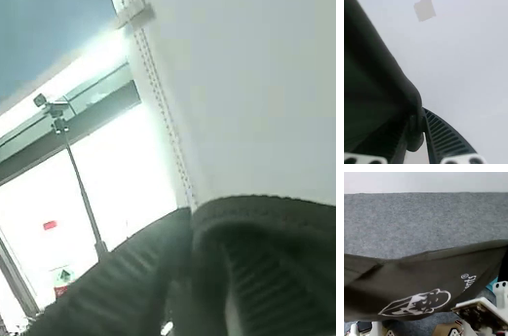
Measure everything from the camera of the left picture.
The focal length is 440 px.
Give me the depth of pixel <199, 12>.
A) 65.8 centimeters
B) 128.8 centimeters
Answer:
A
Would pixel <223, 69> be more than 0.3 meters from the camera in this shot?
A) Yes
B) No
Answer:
A
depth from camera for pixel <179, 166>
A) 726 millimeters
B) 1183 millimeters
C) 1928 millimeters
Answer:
A
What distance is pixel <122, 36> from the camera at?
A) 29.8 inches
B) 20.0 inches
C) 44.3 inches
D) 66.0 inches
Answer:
A
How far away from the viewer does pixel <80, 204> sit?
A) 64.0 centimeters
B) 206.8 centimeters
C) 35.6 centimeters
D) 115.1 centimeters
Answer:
D
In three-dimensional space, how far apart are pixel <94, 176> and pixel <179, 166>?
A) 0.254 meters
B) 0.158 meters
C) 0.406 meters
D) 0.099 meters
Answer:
C
